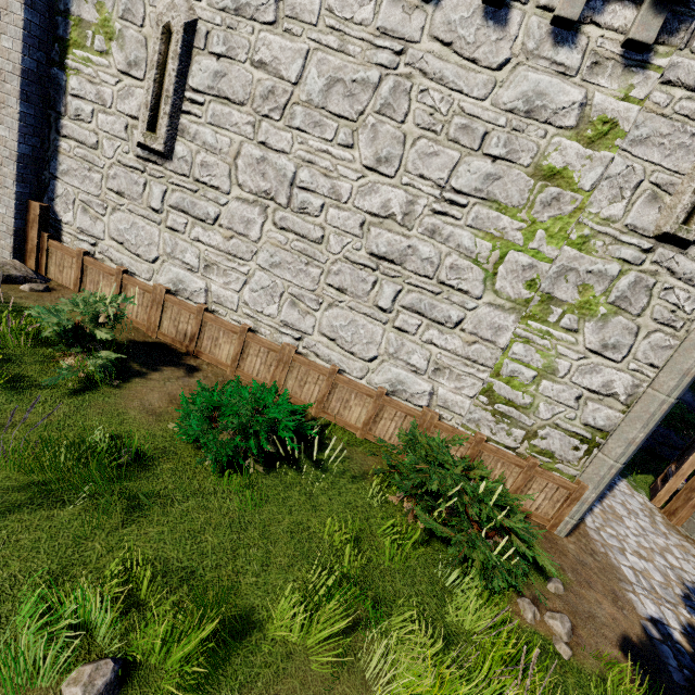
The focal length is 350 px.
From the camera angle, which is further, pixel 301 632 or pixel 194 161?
pixel 194 161

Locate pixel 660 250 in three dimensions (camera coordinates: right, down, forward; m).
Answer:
(4.69, -1.46, 5.21)

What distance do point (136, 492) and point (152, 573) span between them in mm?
894

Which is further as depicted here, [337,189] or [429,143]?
[337,189]

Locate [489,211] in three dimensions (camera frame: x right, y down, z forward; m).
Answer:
(2.30, -2.21, 5.63)

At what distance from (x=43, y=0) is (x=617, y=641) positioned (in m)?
13.9

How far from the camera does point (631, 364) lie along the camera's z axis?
18.7 feet

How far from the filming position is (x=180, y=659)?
2.95m

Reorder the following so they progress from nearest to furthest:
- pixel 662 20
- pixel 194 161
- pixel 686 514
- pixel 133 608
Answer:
pixel 133 608, pixel 662 20, pixel 194 161, pixel 686 514

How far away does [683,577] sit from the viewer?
6785 mm

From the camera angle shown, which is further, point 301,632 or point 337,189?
point 337,189

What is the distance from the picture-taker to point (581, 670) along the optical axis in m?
4.21

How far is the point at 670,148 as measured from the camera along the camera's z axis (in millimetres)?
4879

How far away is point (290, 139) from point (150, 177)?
3010 mm

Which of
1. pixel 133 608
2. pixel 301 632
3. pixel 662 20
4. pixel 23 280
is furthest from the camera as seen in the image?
pixel 23 280

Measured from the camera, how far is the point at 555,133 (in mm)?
5168

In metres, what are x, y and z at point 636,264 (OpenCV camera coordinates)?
(4.43, -1.27, 5.32)

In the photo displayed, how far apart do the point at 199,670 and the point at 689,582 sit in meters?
8.93

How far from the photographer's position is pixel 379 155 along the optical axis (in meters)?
5.80

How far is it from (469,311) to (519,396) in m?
1.80

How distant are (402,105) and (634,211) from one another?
3.87 metres

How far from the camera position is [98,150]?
6.96 metres

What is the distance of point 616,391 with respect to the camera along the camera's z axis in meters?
5.84
